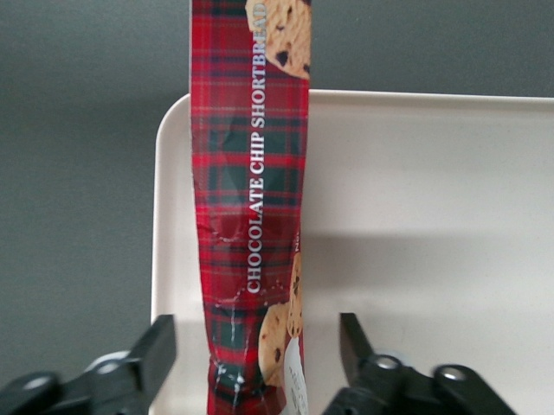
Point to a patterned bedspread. I can't spot any patterned bedspread.
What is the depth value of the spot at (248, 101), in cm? The camera is 11.4 centimetres from the spot at (248, 101).
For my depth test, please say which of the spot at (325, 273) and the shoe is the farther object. I can't spot any shoe.
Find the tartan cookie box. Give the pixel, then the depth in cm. (251, 216), 11.6 centimetres
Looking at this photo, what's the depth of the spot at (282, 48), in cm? About 11.3 centimetres.
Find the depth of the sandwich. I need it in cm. I can't answer that: there isn't a sandwich in the photo.
